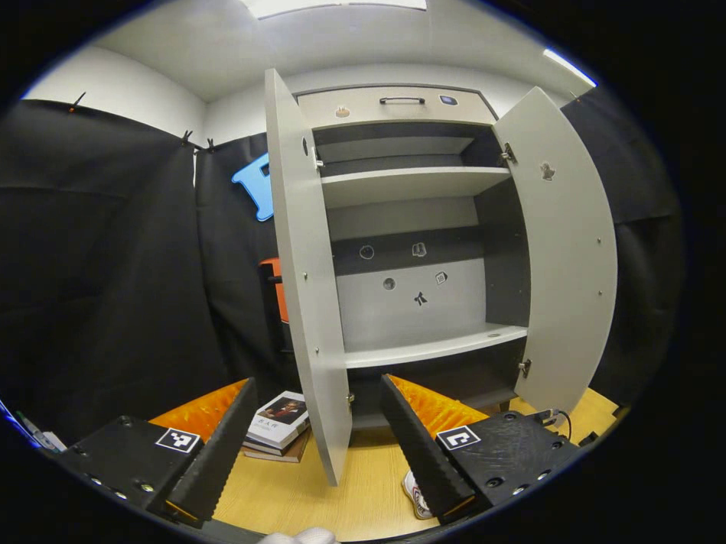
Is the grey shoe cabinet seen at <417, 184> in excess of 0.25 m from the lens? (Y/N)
Y
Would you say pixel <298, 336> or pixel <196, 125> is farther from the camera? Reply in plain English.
I'd go with pixel <196, 125>.
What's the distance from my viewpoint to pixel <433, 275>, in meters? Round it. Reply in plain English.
Depth: 0.70 m.
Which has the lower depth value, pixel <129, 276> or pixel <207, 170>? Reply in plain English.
Pixel <129, 276> is nearer.
